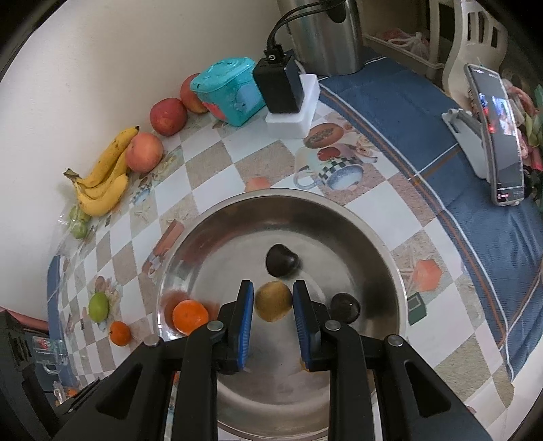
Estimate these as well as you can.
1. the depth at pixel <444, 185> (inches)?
6.4 in
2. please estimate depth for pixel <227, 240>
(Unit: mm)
215 mm
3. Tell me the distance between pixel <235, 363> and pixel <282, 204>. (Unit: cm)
14.6 cm
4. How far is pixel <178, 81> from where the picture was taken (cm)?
31.5 cm
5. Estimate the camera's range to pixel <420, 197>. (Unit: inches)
6.7 in
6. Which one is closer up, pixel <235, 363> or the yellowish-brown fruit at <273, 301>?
Pixel <235, 363>
